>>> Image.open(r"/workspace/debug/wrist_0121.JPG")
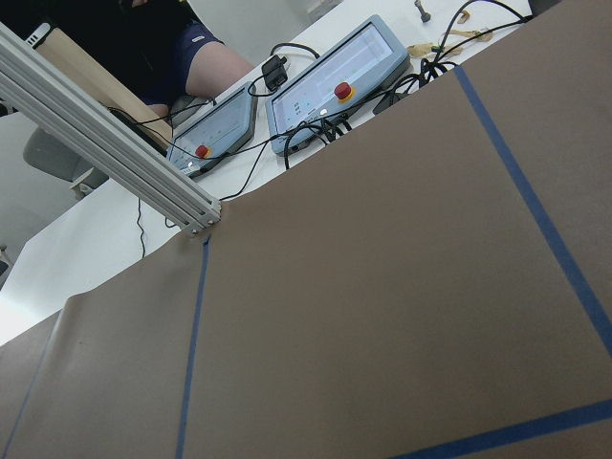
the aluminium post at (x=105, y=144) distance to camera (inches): 21.3
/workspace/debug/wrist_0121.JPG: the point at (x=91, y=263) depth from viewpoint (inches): 45.8
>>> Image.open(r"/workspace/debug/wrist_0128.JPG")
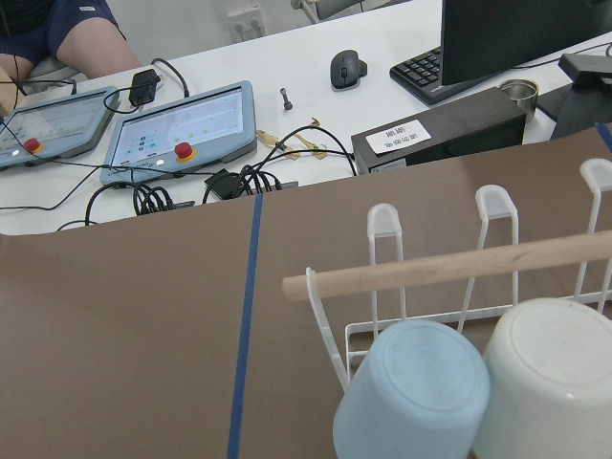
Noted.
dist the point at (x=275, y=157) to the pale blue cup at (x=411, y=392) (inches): 23.7
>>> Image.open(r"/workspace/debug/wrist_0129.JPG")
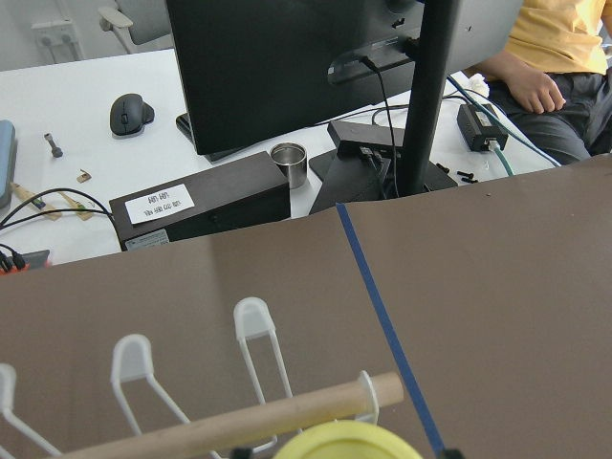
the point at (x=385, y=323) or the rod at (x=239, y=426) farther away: point at (x=385, y=323)
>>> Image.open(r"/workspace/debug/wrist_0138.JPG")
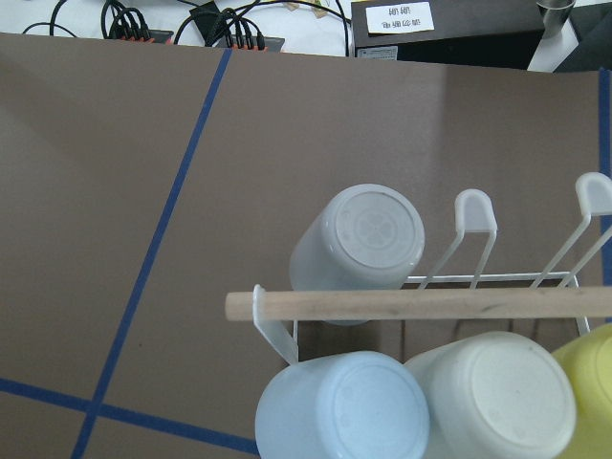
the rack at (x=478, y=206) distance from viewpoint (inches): 9.3
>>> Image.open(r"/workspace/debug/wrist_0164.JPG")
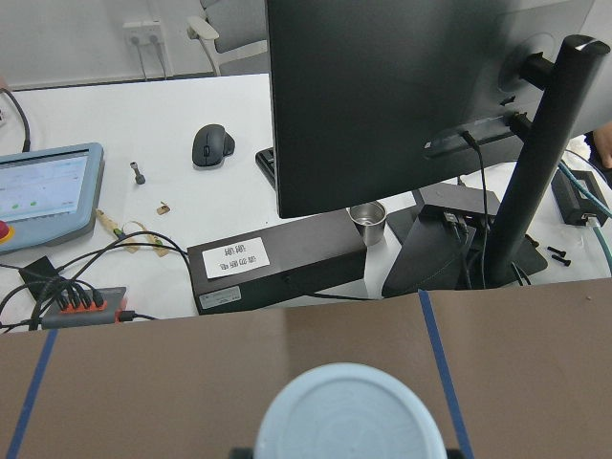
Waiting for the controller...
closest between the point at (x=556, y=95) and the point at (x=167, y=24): point at (x=556, y=95)
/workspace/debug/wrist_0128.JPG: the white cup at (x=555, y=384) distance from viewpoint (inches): 7.3
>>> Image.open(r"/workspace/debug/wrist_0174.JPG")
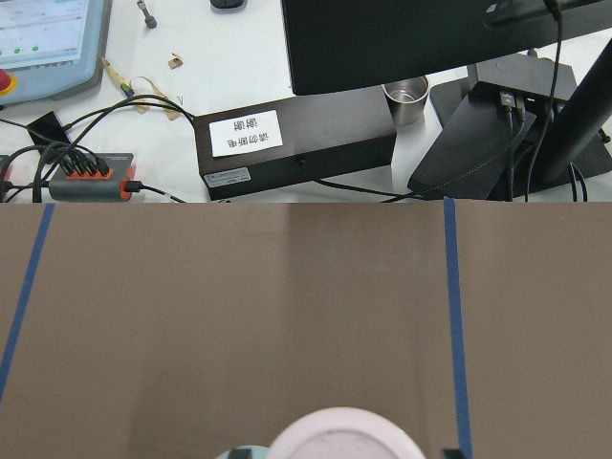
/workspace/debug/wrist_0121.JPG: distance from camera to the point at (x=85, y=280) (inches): 44.4
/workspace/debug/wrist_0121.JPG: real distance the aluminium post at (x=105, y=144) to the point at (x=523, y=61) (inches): 19.1
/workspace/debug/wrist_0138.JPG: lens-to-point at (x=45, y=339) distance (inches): 15.6
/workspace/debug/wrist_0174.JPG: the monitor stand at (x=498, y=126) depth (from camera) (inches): 20.4
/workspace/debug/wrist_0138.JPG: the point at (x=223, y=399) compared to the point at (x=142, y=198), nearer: point at (x=223, y=399)
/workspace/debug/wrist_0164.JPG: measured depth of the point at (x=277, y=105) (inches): 15.6
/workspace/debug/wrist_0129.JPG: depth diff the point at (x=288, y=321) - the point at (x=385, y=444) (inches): 10.1
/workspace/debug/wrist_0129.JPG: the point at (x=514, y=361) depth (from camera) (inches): 15.4
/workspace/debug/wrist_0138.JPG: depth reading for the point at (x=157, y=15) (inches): 27.3
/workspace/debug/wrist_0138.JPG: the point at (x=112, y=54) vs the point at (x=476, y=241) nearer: point at (x=476, y=241)
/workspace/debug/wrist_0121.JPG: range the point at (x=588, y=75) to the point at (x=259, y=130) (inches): 27.3
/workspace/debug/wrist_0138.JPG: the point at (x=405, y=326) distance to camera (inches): 14.4
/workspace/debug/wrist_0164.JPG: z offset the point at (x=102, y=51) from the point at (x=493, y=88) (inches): 66.9
